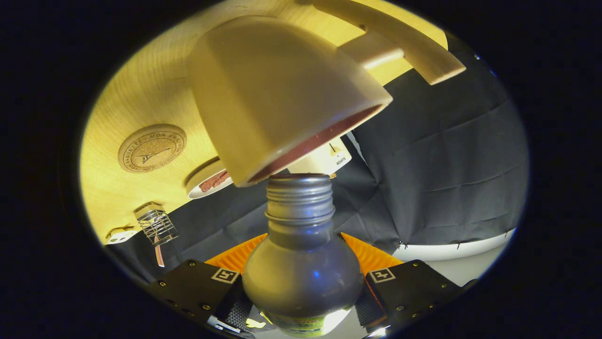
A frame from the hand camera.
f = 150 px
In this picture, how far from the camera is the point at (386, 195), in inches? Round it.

37 inches or so.

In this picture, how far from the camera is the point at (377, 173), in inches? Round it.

36 inches or so.

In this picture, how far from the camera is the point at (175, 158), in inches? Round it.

8 inches or so.

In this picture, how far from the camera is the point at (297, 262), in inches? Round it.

3 inches or so.

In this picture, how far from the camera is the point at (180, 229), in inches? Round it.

18 inches or so.

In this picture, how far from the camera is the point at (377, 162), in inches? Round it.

34 inches or so.

